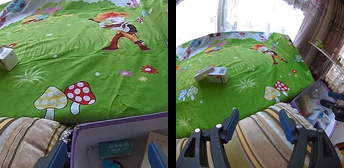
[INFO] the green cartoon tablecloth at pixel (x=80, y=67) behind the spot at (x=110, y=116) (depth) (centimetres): 8
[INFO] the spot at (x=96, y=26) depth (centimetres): 45
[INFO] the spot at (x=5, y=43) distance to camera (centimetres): 46
